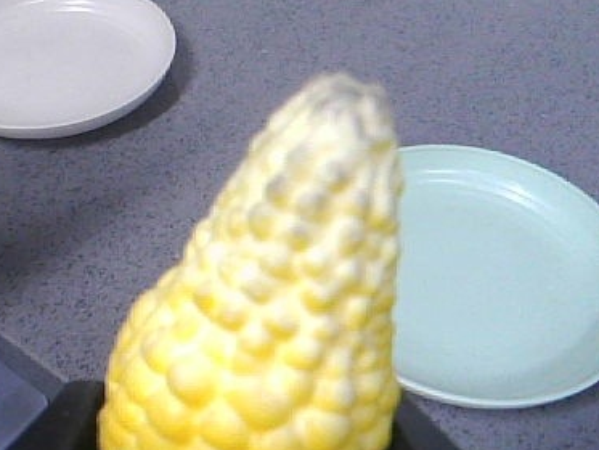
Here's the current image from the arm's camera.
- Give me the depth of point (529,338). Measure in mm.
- Estimated at 465 millimeters.
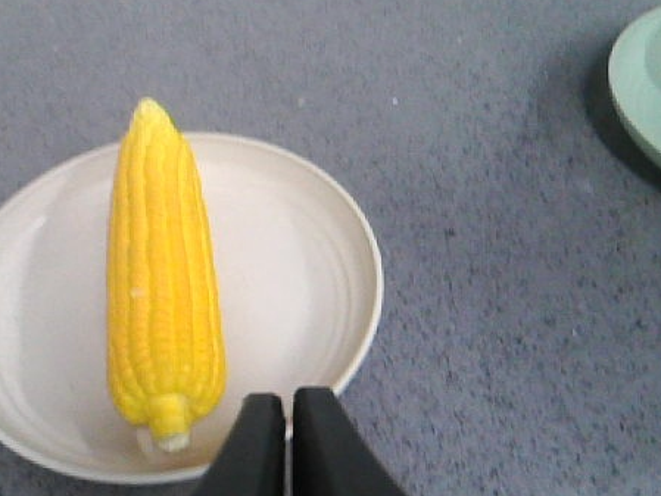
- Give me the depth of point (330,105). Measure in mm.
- Estimated at 453 millimeters.
